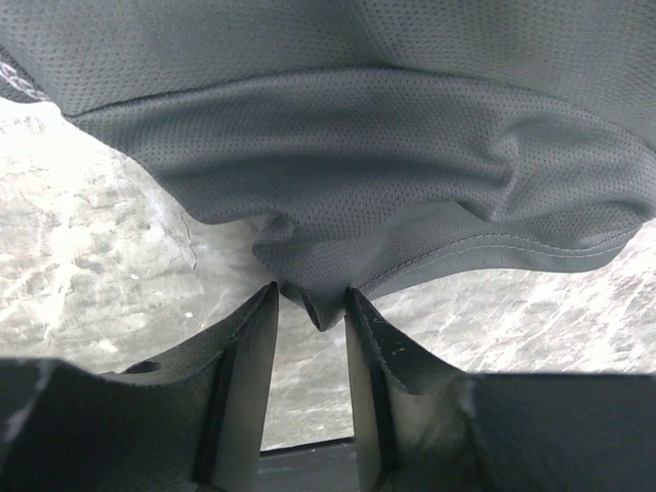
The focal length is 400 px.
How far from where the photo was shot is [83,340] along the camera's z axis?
0.494 feet

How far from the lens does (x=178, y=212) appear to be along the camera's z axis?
0.127m

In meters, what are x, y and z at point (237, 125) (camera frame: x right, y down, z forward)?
(-0.021, -0.029, 0.094)

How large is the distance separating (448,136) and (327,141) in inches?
1.24

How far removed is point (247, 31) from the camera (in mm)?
79

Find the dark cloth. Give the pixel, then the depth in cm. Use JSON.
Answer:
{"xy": [388, 133], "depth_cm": 10.3}

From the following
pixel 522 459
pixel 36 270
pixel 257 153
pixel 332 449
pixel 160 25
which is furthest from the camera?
pixel 332 449

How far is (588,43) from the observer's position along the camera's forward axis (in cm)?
8.7

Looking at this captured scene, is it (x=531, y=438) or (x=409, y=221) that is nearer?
(x=531, y=438)

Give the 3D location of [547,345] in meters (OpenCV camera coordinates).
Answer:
(0.127, 0.056, 0.228)

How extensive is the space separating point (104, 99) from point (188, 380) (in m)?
0.060

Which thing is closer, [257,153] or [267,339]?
[257,153]

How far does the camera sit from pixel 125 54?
7.6cm

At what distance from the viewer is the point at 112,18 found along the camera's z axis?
0.234 feet

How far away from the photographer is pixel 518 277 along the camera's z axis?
0.184 meters

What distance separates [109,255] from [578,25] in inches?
5.58

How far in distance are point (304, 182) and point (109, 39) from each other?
0.177 feet

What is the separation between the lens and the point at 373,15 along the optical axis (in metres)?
0.077
